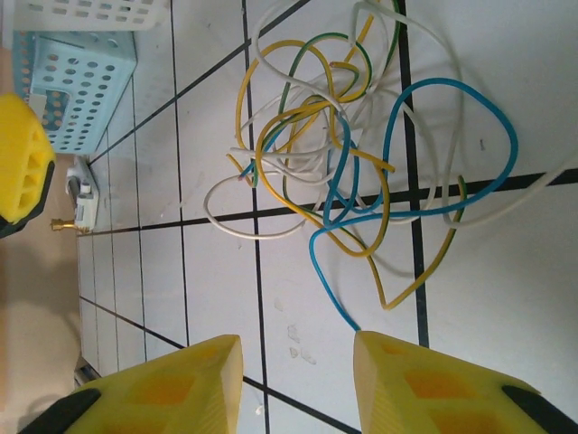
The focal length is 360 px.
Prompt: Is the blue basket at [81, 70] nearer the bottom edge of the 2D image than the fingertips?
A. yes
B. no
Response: B

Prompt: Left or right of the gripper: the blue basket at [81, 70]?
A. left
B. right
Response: A

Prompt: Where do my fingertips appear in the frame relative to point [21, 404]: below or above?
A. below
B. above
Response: B

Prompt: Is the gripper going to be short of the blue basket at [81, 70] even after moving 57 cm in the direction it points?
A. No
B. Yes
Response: A

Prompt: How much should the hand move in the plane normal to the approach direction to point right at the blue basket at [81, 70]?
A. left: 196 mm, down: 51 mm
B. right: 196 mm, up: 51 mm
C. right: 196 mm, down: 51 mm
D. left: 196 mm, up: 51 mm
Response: D

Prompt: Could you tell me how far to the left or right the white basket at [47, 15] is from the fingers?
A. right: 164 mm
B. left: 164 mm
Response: B

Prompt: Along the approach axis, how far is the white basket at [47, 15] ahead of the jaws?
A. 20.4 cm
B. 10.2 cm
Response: A

